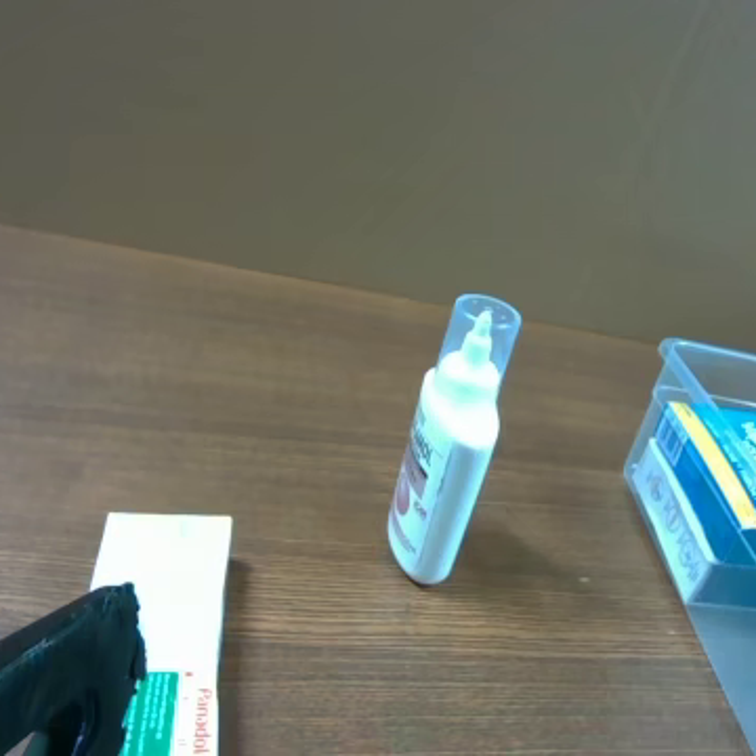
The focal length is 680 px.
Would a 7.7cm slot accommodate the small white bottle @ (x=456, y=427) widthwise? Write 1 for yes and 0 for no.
1
